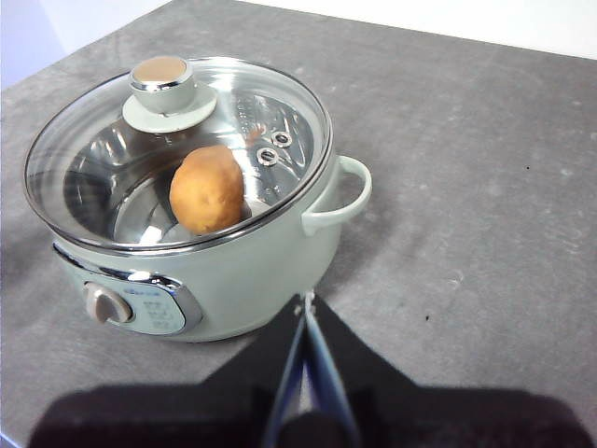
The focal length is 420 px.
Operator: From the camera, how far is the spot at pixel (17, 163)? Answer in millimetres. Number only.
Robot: 569
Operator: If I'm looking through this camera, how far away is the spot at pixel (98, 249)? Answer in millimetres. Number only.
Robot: 269
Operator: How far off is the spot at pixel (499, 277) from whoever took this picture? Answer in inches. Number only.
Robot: 15.3
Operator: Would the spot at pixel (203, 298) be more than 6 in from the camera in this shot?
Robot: Yes.
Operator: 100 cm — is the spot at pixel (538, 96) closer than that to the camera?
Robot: Yes.
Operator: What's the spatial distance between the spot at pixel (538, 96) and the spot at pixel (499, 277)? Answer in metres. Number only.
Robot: 0.320
